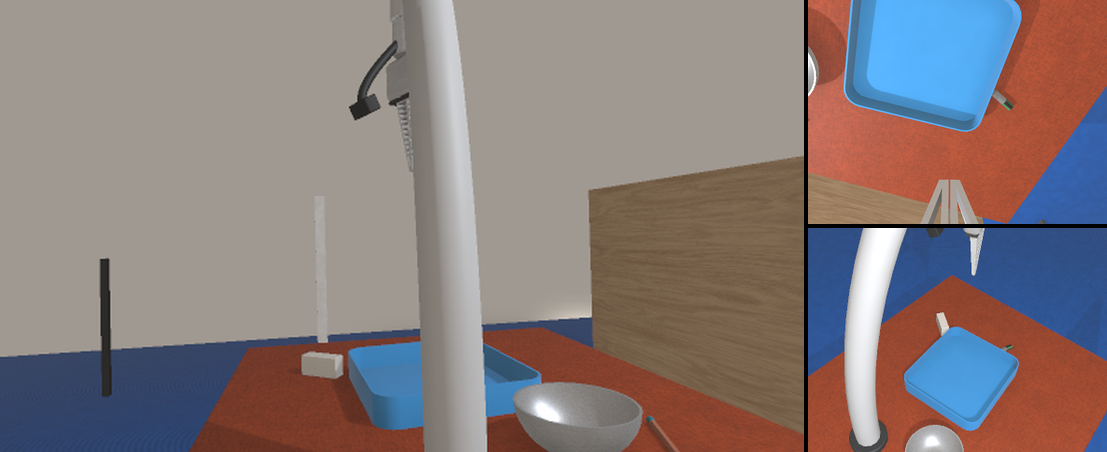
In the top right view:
Operator: Estimate depth: the tray at pixel (928, 57). Give it in cm. Tell me briefly.
Robot: The depth is 41.4 cm.
Operator: Camera-to-battery at pixel (1002, 100) range? Give it in cm. Tell me briefly.
Robot: Somewhere near 44.7 cm.
Operator: How much is the distance from point (851, 5) to the battery at pixel (1002, 100)? Give it in cm. Tell me briefly.
Robot: About 30.4 cm.
Operator: Farther one, point (974, 97) or point (1001, 173)? Tell me briefly.
Robot: It's point (1001, 173).
Operator: Of the two, point (851, 5) and point (830, 42), which is closest to the camera? Tell me briefly.
Robot: It looks like point (851, 5) is nearer.
